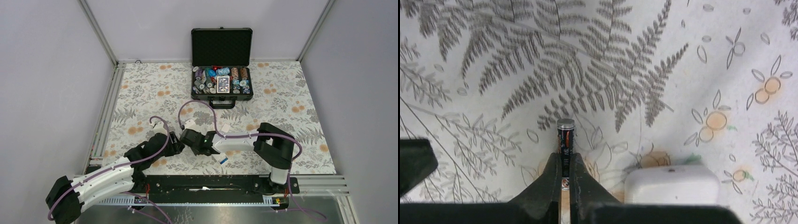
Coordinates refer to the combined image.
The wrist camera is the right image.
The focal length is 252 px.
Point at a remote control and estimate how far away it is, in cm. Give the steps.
Location: (672, 184)
Endpoints: (624, 184), (719, 184)
Size in the image = 719 − 624 = 95 px
Actual size ≈ 5.5 cm
Distance from the camera = focal length × actual size / size in the image = 252 × 5.5 / 95 = 14.6 cm
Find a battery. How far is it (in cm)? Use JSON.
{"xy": [565, 138], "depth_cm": 13.8}
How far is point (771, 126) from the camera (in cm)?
15.2
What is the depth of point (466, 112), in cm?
14.2
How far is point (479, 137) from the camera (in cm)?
14.7
